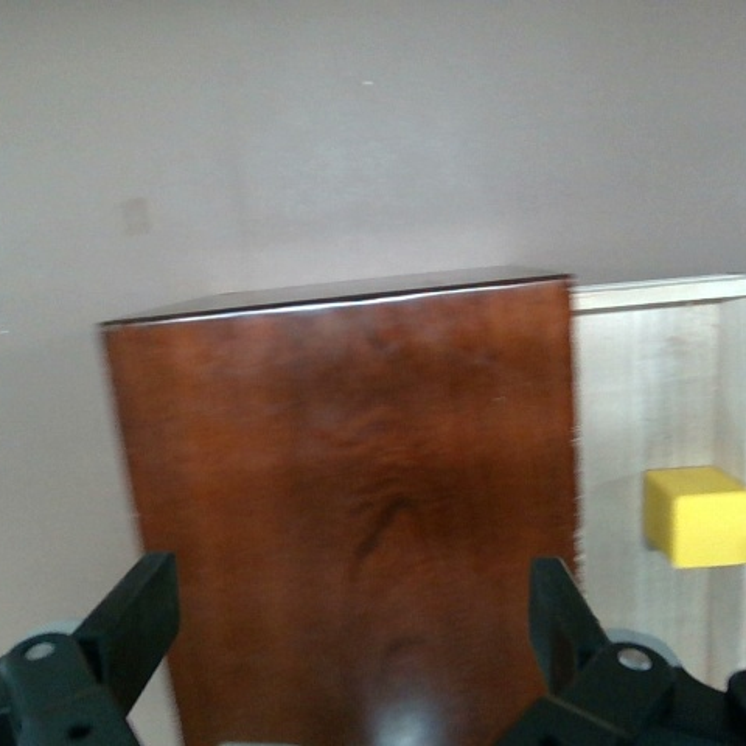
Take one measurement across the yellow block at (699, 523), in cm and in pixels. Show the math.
True size: about 6.6 cm
Endpoints: (699, 468), (699, 566)
Apparent size = 566 - 468 = 98 px
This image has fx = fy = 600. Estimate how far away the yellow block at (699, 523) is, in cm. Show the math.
Depth = focal length * true size / apparent size = 600 * 6.6 / 98 = 40.4 cm
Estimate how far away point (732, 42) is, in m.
0.465
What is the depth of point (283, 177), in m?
0.510
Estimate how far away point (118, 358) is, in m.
0.334
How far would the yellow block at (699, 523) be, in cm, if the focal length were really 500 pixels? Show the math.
Depth = focal length * true size / apparent size = 500 * 6.6 / 98 = 33.7 cm
